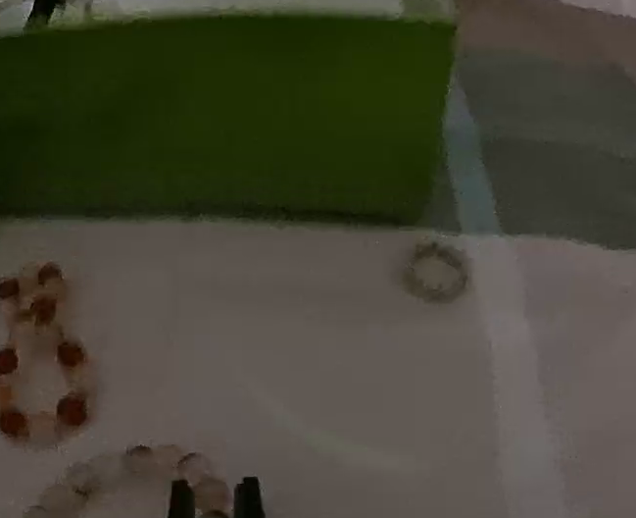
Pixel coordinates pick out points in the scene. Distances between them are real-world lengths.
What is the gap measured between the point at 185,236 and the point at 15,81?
0.08m

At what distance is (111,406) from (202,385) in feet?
0.08

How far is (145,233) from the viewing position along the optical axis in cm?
19.8

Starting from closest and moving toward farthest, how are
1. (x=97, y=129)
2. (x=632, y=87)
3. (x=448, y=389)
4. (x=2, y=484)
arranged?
(x=2, y=484), (x=448, y=389), (x=97, y=129), (x=632, y=87)

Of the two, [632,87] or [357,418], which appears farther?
[632,87]

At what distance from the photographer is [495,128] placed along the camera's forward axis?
25.8cm

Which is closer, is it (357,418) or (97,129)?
(357,418)

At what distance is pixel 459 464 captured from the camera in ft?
0.47

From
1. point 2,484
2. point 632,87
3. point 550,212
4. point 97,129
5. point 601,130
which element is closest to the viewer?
point 2,484

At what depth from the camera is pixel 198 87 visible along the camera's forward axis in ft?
0.56

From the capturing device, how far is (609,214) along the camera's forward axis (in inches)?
8.70

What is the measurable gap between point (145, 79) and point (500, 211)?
5.14 inches

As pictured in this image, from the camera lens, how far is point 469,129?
254 millimetres

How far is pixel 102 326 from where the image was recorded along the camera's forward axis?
169 mm

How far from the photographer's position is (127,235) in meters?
0.20

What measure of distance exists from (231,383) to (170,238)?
6.2cm

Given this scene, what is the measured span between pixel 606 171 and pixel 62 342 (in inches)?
8.88

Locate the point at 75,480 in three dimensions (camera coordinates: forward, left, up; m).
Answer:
(0.133, 0.059, -0.054)

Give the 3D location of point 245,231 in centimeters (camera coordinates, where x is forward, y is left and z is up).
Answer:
(20.1, 2.4, 0.9)

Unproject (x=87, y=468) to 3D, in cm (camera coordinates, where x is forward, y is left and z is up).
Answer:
(13.7, 5.7, -5.2)

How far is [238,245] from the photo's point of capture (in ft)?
0.64

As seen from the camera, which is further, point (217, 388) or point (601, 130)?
point (601, 130)

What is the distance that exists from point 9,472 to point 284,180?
0.12 m
